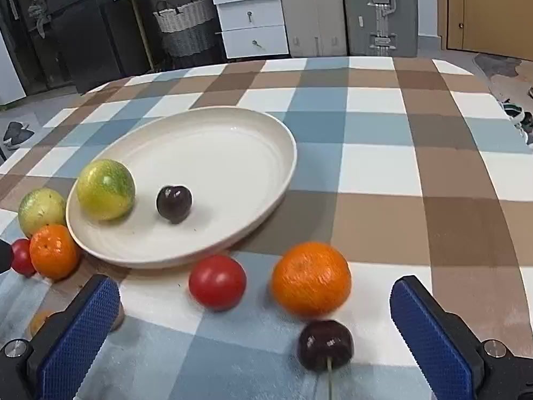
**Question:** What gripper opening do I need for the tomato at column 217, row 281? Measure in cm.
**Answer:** I'd estimate 3.1cm.

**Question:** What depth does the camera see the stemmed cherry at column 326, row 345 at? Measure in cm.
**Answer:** Maybe 13.6cm.

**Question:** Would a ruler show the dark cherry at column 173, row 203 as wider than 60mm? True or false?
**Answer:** False.

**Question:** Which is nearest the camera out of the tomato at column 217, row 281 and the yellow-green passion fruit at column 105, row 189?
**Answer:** Should be the tomato.

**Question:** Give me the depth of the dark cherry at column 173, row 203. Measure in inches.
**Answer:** It's roughly 9.1in from the lens.

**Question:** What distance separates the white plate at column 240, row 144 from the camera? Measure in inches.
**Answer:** The depth is 12.0in.

